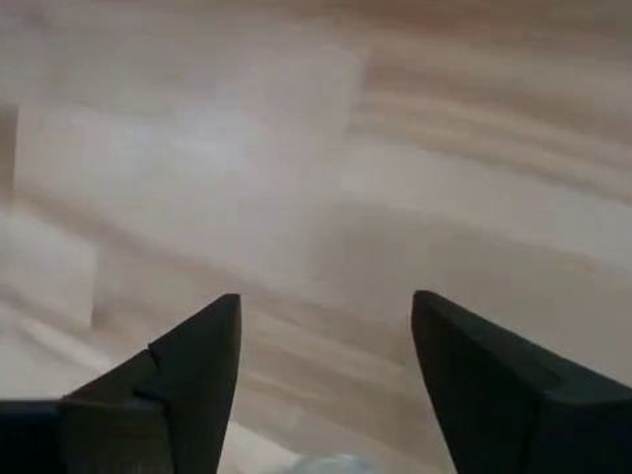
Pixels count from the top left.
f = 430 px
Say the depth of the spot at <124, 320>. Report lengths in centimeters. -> 16.1cm.
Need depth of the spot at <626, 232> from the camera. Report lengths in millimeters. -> 102mm.
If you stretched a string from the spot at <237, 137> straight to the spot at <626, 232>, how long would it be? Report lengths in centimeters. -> 10.5cm.
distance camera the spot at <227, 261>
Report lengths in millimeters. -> 141mm.
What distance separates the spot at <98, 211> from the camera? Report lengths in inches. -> 6.2in.
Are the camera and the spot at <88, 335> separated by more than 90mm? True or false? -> True.
